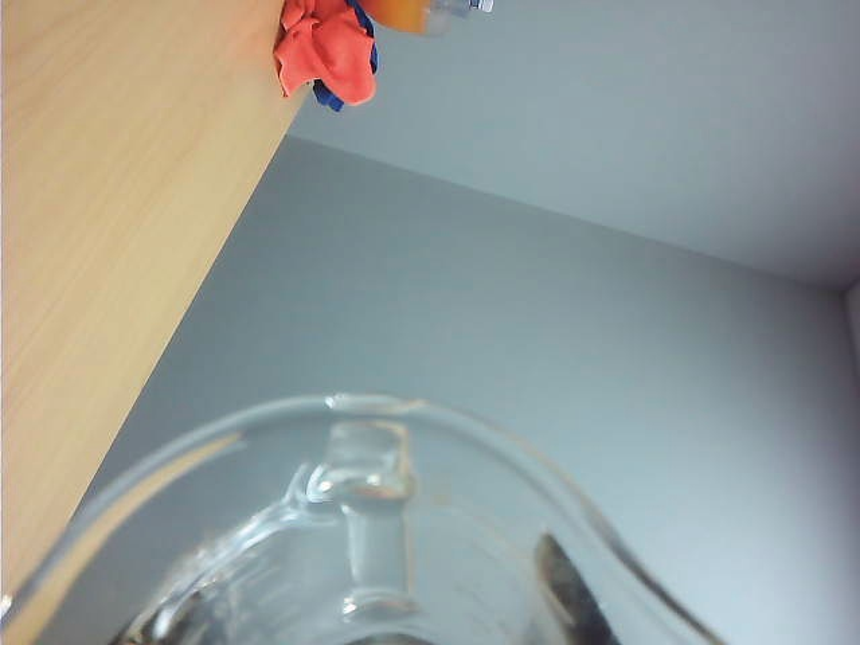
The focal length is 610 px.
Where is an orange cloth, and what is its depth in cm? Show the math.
Pixel: (324, 46)
Edge pixels: (274, 52), (370, 52)
Size in pixels = 370 - 274 = 96 px
Physical size ≈ 12.2 cm
Depth = focal length · physical size / size in pixels = 610 · 12.2 / 96 = 77.5 cm
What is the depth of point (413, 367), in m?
1.951
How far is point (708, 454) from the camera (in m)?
1.933
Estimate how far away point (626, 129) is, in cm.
208.9
